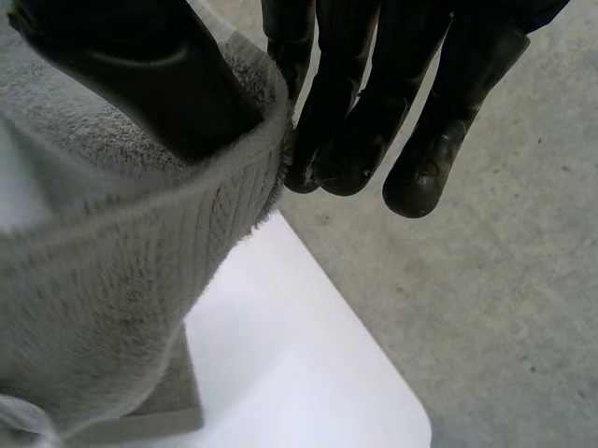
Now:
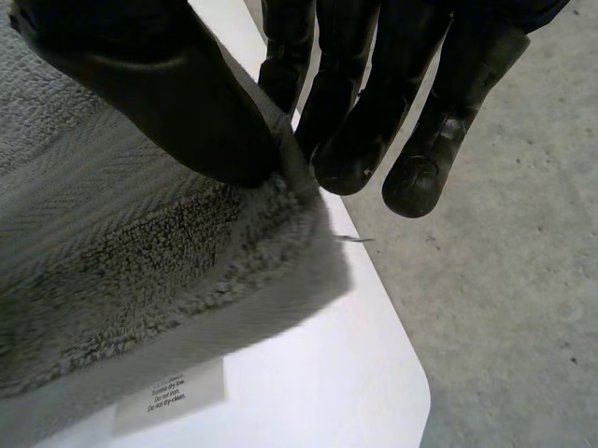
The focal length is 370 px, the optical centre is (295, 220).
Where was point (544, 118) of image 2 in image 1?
[459, 184]
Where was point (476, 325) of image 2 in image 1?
[452, 354]
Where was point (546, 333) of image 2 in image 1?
[506, 351]
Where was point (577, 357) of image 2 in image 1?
[535, 366]
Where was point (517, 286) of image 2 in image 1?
[474, 316]
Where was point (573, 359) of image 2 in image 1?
[532, 368]
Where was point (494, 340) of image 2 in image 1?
[469, 364]
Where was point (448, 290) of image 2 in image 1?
[423, 329]
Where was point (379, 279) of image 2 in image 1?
[367, 330]
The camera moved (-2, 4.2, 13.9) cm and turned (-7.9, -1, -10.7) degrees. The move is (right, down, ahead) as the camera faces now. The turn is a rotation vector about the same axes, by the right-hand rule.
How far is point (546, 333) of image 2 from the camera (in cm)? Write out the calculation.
In image 1: (506, 351)
Lens distortion: small
Corrected for the turn = (506, 351) rotated by (7.9, 1, 10.7) degrees = (482, 333)
Shift in x = 482 - 546 = -64 px
Pixels from centre = 482 - 295 = 187 px
Depth = (focal length * move right - pixels from centre * move ahead) / shift = (370 * (-2) - 187 * 13.9) / (-64) = (-740 - 2599.3) / (-64) = -3339.3 / (-64) = 52.2 cm
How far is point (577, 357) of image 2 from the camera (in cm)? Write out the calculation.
In image 1: (535, 366)
Lens distortion: small
Corrected for the turn = (535, 366) rotated by (7.9, 1, 10.7) degrees = (506, 351)
Shift in x = 506 - 577 = -71 px
Pixels from centre = 506 - 295 = 211 px
Depth = (focal length * move right - pixels from centre * move ahead) / shift = (370 * (-2) - 211 * 13.9) / (-71) = (-740 - 2932.9) / (-71) = -3672.9 / (-71) = 51.7 cm
